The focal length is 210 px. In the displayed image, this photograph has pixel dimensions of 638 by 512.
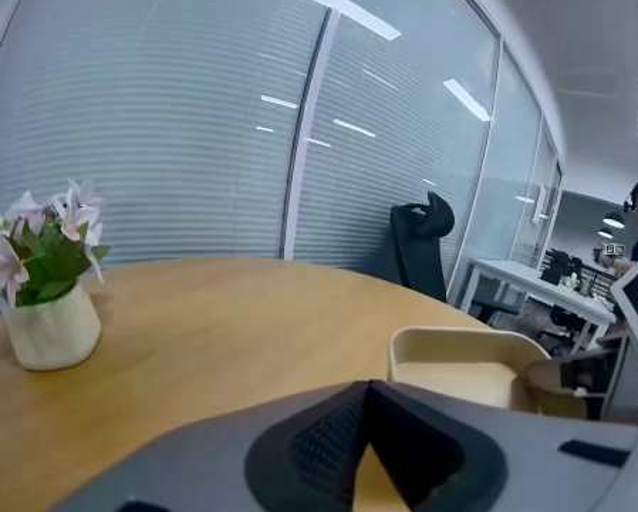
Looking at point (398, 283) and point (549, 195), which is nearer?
point (398, 283)

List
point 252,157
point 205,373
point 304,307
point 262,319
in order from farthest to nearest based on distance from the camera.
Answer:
point 252,157 > point 304,307 > point 262,319 > point 205,373

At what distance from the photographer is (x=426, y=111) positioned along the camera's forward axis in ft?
2.580

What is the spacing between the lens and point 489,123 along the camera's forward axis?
95.2cm

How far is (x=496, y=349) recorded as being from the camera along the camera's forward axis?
15.1cm

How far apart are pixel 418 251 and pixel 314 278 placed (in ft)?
1.463

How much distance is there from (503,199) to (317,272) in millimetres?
1629

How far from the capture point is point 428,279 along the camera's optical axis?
0.788m

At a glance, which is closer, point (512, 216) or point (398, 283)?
point (398, 283)

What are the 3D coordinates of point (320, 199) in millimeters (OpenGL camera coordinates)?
(2, 196, -751)

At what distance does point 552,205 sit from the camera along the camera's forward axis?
83.63 inches

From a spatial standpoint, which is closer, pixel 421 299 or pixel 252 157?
pixel 421 299

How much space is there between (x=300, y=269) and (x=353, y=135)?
0.507 metres

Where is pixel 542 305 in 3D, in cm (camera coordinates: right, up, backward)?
(384.2, -76.6, -243.3)

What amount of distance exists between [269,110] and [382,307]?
2.095 feet

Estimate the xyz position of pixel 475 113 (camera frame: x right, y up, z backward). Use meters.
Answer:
(0.806, 0.828, -0.887)

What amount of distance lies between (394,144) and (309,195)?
1.349ft

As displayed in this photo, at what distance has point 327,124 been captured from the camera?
2.212ft

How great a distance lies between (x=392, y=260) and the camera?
0.973 meters

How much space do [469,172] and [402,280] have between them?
2.874 ft

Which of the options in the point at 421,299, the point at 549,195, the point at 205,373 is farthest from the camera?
the point at 549,195

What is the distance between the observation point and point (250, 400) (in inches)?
7.30

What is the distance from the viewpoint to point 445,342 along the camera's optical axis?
159mm
